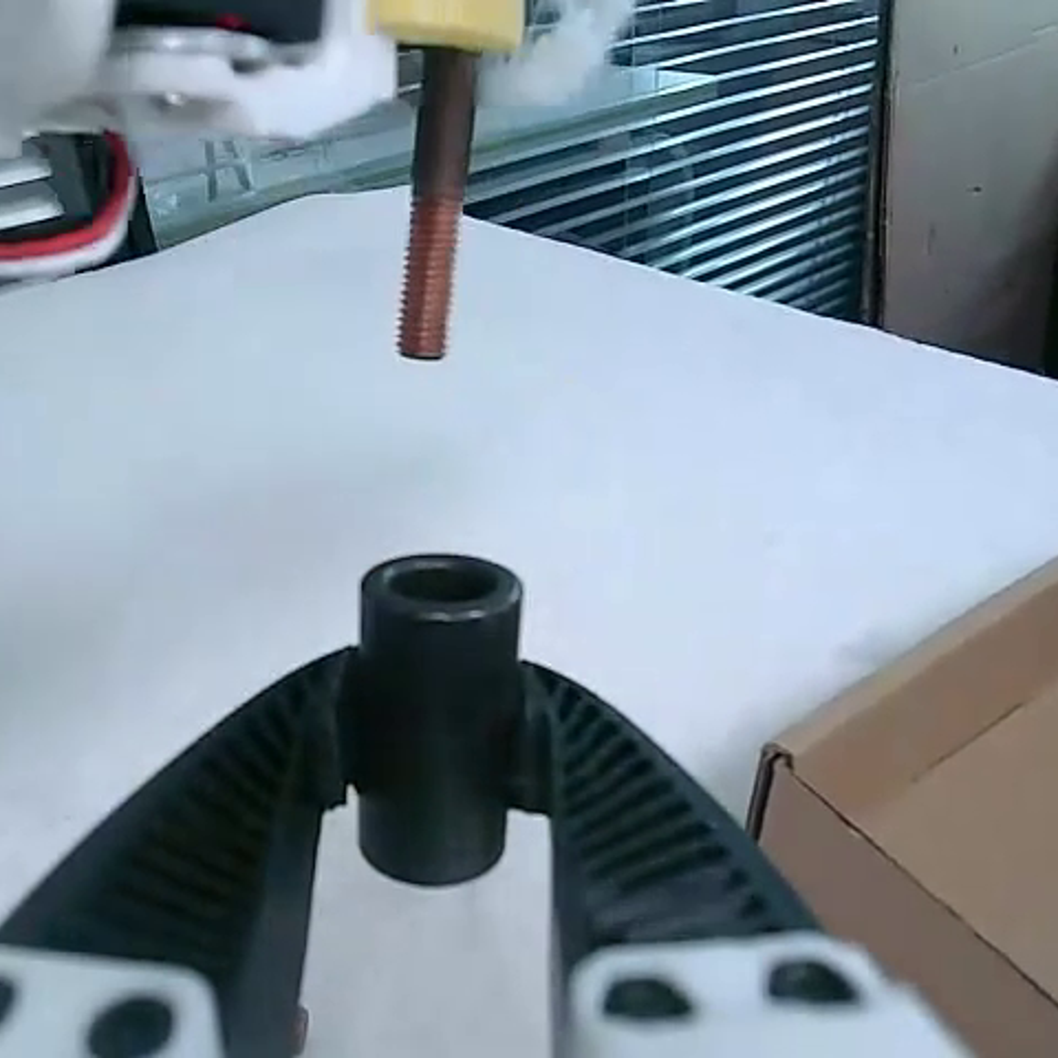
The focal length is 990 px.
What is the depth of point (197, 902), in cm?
8.8
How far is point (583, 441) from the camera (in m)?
0.379
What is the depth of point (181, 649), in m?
0.285
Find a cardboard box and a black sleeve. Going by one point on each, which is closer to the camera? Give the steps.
Cardboard box: at (1017, 838), depth: about 22.4 cm
Black sleeve: at (439, 627), depth: about 11.5 cm
Comparison: 11.5 < 22.4
Closer: black sleeve
